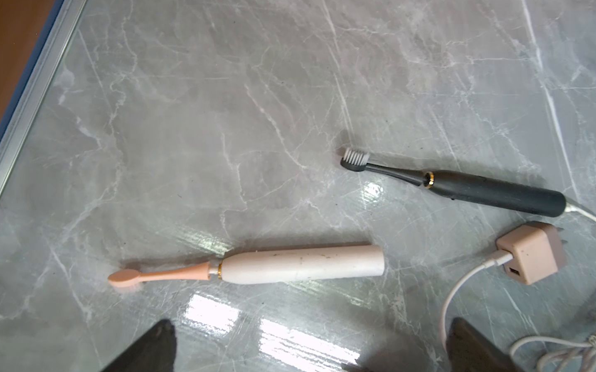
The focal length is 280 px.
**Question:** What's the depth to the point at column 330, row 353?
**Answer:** 26 cm

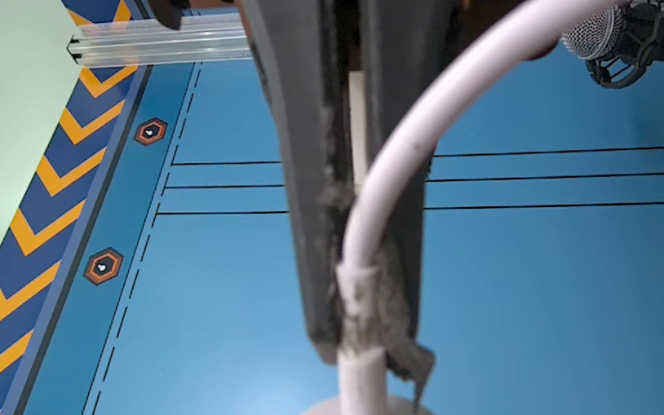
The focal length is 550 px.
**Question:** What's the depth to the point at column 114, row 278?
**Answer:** 64 cm

